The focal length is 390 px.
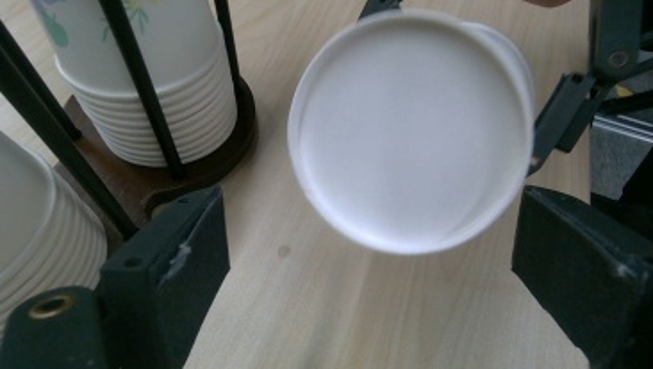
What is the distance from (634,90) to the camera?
1.318 m

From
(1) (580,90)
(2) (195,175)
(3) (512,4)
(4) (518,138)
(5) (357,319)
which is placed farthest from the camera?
(3) (512,4)

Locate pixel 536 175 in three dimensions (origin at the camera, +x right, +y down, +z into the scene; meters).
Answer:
(0.127, -0.005, 0.232)

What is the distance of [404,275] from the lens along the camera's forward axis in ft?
0.627

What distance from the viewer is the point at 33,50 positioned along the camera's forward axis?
259mm

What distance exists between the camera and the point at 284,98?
251 millimetres

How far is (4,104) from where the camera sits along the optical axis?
23.3cm

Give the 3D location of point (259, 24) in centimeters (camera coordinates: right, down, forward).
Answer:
(-5.0, -12.1, 29.2)

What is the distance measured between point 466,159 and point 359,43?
3.4 cm

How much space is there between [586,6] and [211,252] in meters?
0.407

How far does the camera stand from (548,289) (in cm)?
8.0

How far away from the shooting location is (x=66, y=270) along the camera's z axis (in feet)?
0.482

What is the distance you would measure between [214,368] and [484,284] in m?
0.132

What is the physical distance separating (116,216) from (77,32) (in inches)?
2.82

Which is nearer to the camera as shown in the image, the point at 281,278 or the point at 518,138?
the point at 518,138

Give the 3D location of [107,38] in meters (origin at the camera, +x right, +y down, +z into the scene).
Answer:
(-0.079, -0.053, 0.140)

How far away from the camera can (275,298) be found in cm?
18.0

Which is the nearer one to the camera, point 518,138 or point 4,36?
point 518,138

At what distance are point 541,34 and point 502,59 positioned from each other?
0.968 feet

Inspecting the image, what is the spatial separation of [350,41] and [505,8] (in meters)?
0.314

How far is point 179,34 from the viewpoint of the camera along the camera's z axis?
0.502 ft

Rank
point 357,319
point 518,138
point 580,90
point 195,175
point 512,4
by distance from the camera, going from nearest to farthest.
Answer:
point 518,138, point 580,90, point 357,319, point 195,175, point 512,4

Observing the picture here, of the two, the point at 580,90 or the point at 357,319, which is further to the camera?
the point at 357,319
